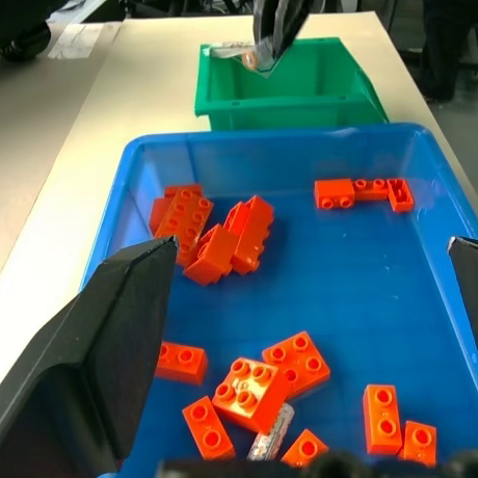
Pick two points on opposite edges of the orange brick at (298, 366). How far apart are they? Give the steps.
Physical span ≈ 3.0 cm
Edges: (283, 342), (311, 387)
Span in pixels = sqrt((311 - 283)^2 + (387 - 342)^2) = 53 px
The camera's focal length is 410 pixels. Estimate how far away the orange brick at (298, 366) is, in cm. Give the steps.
Distance from the camera = focal length * physical span / span in pixels = 410 * 3.0 / 53 = 23.2 cm
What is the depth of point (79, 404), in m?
0.060
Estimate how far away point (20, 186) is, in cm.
35.7
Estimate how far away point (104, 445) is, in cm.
6.6
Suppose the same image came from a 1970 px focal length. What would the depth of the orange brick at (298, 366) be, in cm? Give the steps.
Distance from the camera = focal length * physical span / span in pixels = 1970 * 3.0 / 53 = 111.5 cm
